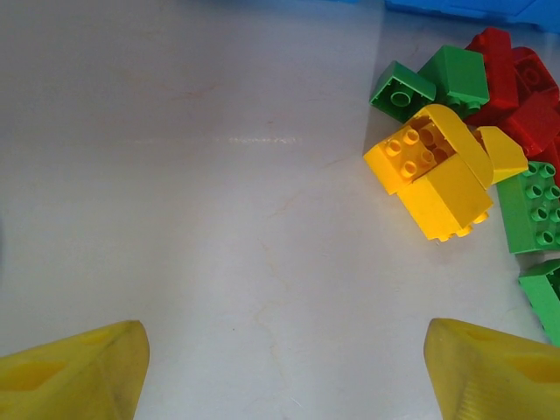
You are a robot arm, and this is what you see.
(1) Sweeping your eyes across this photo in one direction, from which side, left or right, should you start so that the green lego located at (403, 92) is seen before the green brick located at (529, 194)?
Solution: left
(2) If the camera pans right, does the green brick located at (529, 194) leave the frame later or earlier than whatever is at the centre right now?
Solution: later
